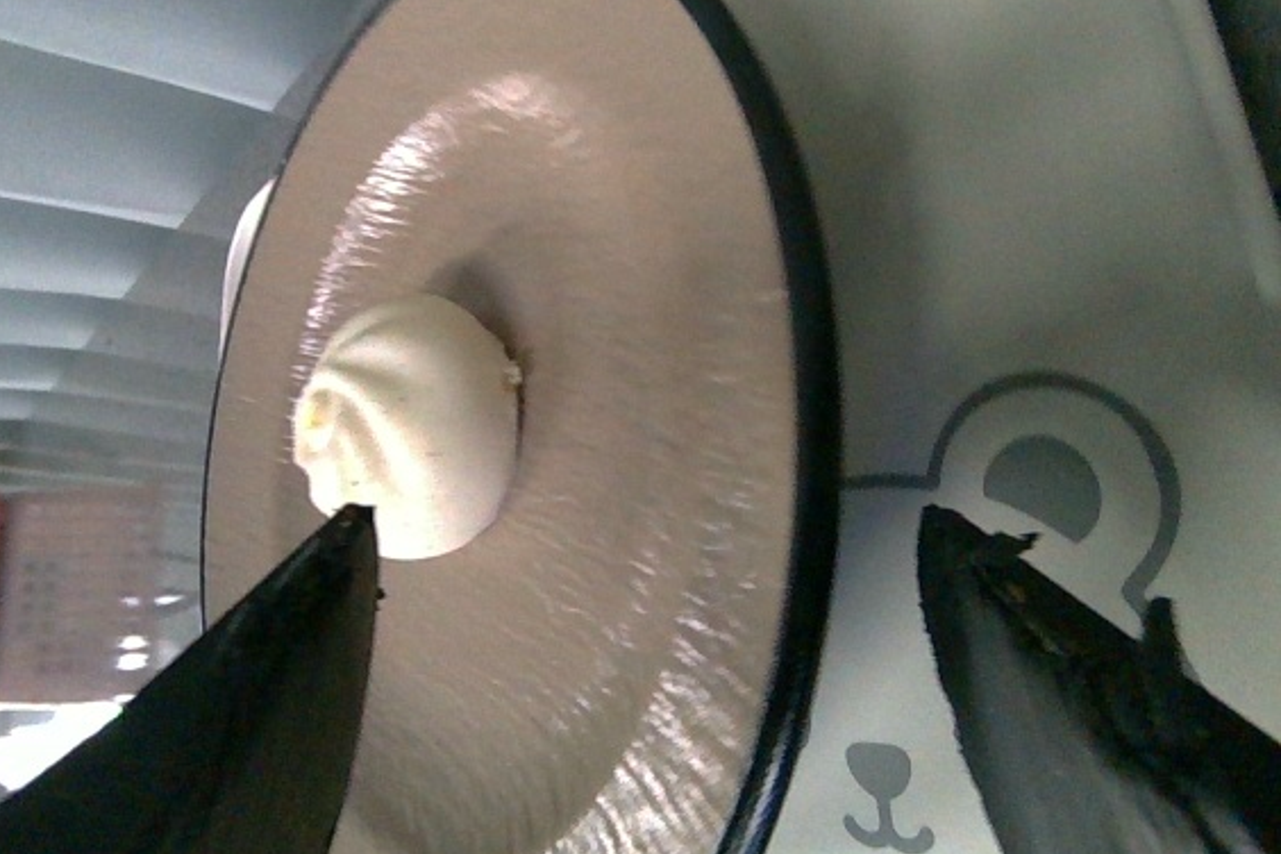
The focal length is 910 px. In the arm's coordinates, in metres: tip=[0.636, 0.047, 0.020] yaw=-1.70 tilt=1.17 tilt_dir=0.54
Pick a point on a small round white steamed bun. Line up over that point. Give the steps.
Small round white steamed bun: at (405, 421)
Going straight down, the gripper lands at: (787, 543)
Gap right in the image: about -0.078 m
Gap up in the image: about 0.025 m
Image right, in the arm's axes = (cos(yaw), sin(yaw)) = (cos(-1.70), sin(-1.70)) = (-0.129, -0.992)
Image up, in the arm's axes = (-sin(yaw), cos(yaw)) = (0.992, -0.129)
Move = gap right * image right + gap up * image up = -0.078 * (-0.129, -0.992) + 0.025 * (0.992, -0.129) = (0.035, 0.074) m
Target = tip + move = (0.636, 0.047) + (0.035, 0.074) = (0.671, 0.121) m
Distance to move = sqrt(0.035^2 + 0.074^2) = 0.082 m
Lined up to begin with (within 0.02 m)? 0.082 >= 0.02, so no
